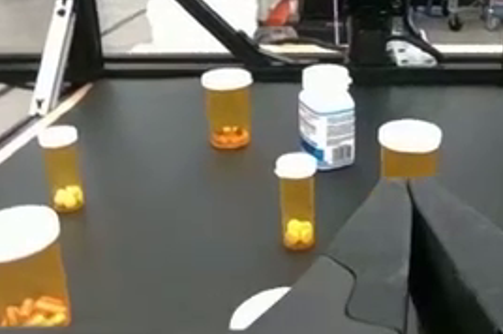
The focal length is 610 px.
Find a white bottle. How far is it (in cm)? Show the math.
Location: (327, 102)
Opposite edges: (326, 64), (326, 169)
Size in pixels = 169 - 64 = 105 px
Actual size ≈ 9.1 cm
Depth = focal length × actual size / size in pixels = 610 × 9.1 / 105 = 52.9 cm
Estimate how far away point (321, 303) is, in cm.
6.2
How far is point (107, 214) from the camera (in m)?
0.463
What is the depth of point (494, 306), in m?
0.062
